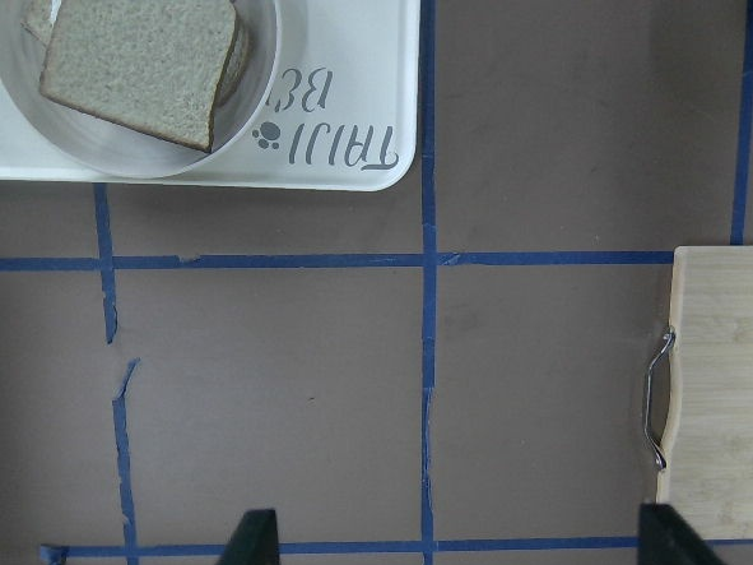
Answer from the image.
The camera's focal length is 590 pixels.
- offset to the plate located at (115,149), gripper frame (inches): left 9.0 / up 5.5 / forward 11.4
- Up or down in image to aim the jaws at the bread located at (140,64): up
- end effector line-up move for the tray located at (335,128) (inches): left 2.7 / up 6.2
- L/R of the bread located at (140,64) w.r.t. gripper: left
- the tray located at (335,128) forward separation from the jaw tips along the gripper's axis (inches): 11.5
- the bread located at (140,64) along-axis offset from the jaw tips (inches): 9.5
